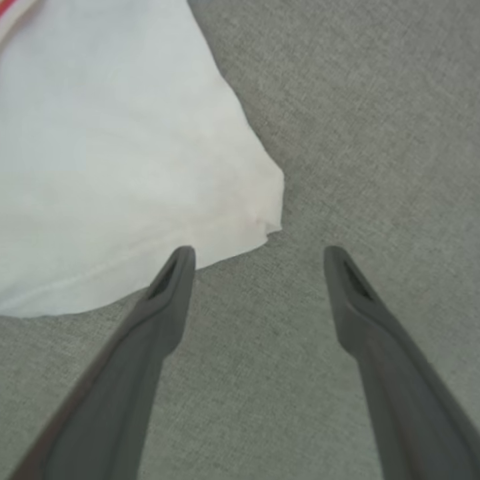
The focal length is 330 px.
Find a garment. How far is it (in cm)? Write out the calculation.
Position in the image: (110, 167)
Endpoints: (3, 43), (102, 304)
Apparent size = sqrt((102 - 3)^2 + (304 - 43)^2) = 279 px
Actual size ≈ 10.3 cm
Depth = focal length * actual size / apparent size = 330 * 10.3 / 279 = 12.2 cm
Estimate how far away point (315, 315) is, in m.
0.151
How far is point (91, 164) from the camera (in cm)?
12.2
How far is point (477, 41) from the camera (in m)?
0.155
